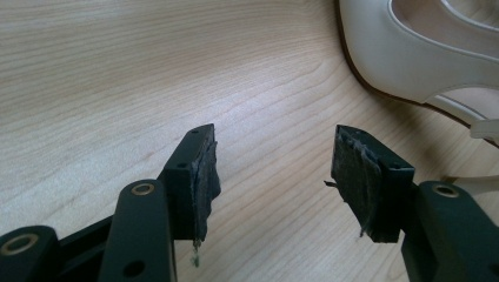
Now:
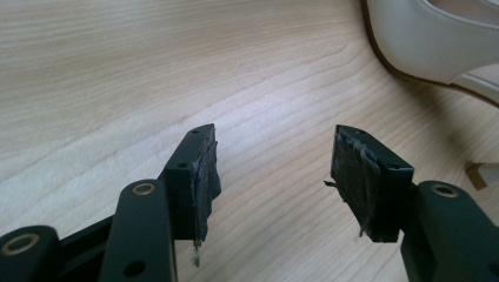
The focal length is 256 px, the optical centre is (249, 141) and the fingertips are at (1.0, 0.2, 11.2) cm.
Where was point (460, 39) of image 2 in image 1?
[432, 61]
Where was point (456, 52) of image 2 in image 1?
[428, 73]
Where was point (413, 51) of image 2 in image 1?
[388, 69]
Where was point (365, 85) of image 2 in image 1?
[341, 103]
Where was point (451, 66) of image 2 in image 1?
[425, 87]
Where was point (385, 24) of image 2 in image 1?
[359, 41]
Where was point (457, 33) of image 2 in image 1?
[429, 55]
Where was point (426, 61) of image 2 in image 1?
[401, 80]
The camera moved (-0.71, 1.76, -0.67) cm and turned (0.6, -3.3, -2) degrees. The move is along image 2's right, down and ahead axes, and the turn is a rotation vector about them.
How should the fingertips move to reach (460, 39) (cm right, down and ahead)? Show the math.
Same point in image 1: (432, 61)
Lens distortion: small
Without the rotation = (432, 61) rotated by (-0.6, 3.3, 2) degrees = (457, 67)
Shift in y = 67 - 39 = 28 px
Pixels from centre = 67 - 141 = -74 px
Depth = (focal length × move down - pixels from centre × move ahead) / shift = (256 × 1.76 - (-74) × (-0.67)) / 28 = (450.56 - 49.58) / 28 = 400.98 / 28 = 14.3 cm
Right of the camera ≈ 11.9 cm
Down from the camera ≈ -5.8 cm
From the fingertips = (right, down, depth) - fingertips = (11.9, -5.8, 14.3) - (1.0, 0.2, 11.2) = (10.9, -6.0, 3.1) cm
If I closed now, would that point be between the fingertips? no
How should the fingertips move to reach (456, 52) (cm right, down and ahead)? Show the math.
Same point in image 1: (428, 73)
Lens distortion: small
Without the rotation = (428, 73) rotated by (-0.6, 3.3, 2) degrees = (453, 80)
Shift in y = 80 - 52 = 28 px
Pixels from centre = 80 - 141 = -61 px
Depth = (focal length × move down - pixels from centre × move ahead) / shift = (256 × 1.76 - (-61) × (-0.67)) / 28 = (450.56 - 40.87) / 28 = 409.69 / 28 = 14.6 cm
Right of the camera = (x - centre x) × depth / focal length = (456 - 249) × 14.6 / 256 = 11.8 cm
Down from the camera = (y - centre y) × depth / focal length = (52 - 141) × 14.6 / 256 = -5.1 cm
From the fingertips = (right, down, depth) - fingertips = (11.8, -5.1, 14.6) - (1.0, 0.2, 11.2) = (10.8, -5.3, 3.4) cm
If I closed now, would that point be between the fingertips? no
